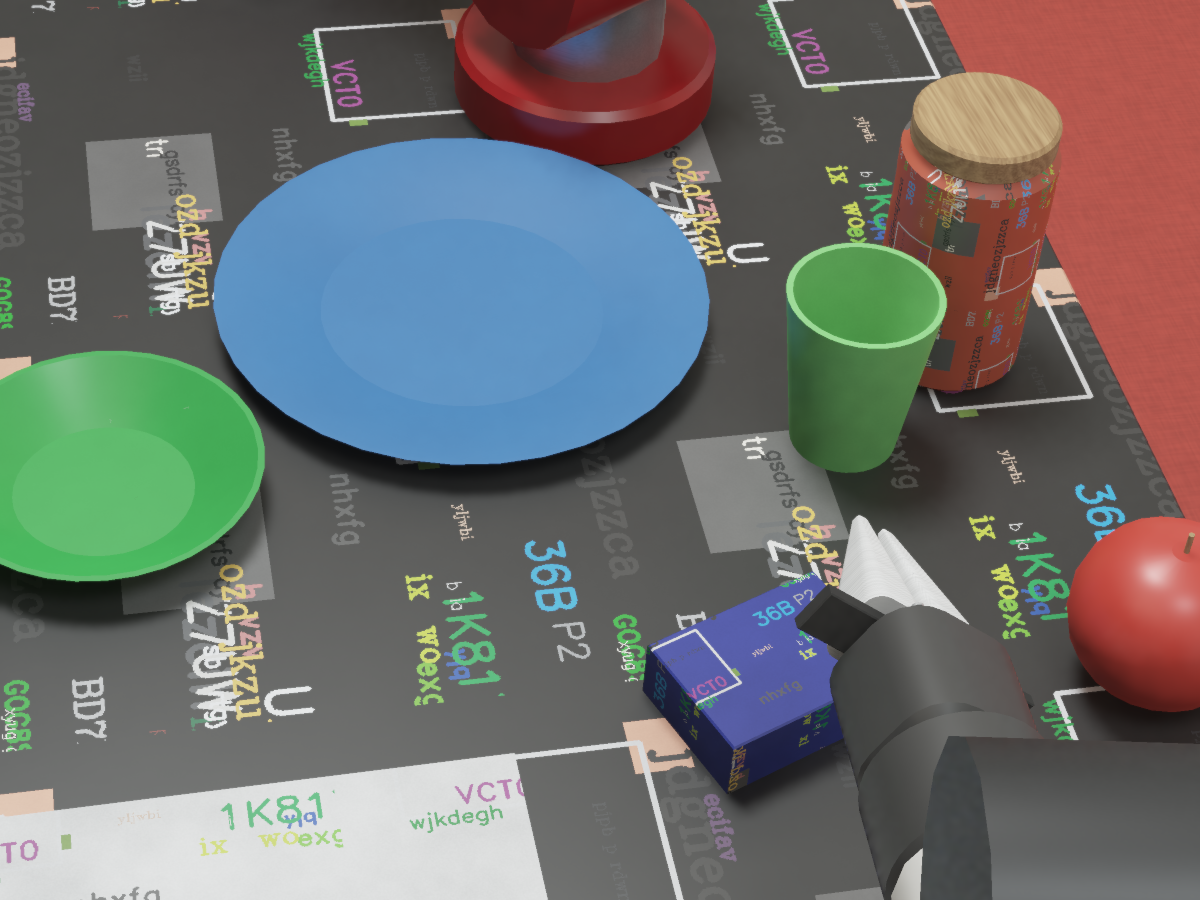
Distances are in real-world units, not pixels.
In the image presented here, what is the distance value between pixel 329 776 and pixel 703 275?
0.344 meters

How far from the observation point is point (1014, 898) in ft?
1.543

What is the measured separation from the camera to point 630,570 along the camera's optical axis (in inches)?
43.86

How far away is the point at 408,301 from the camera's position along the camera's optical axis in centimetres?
122.7

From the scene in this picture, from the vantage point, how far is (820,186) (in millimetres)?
1316

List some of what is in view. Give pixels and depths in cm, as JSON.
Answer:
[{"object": "plate", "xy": [120, 464], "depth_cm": 113.7}]

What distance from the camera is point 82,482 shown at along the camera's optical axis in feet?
3.700

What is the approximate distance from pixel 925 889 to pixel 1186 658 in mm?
512

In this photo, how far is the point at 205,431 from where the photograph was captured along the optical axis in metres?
1.145

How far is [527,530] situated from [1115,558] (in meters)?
0.261

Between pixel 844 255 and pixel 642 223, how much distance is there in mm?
150

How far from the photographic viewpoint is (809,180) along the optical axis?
131.9 centimetres

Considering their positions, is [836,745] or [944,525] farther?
[944,525]

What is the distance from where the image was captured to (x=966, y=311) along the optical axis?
1.166 m

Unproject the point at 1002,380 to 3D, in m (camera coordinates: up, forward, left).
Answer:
(0.034, 1.217, -0.194)

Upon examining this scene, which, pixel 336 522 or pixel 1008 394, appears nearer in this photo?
pixel 336 522

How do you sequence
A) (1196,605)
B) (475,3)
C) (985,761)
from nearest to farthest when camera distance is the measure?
(985,761)
(1196,605)
(475,3)

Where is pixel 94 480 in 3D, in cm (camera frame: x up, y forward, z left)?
(-1.4, 112.9, 22.7)
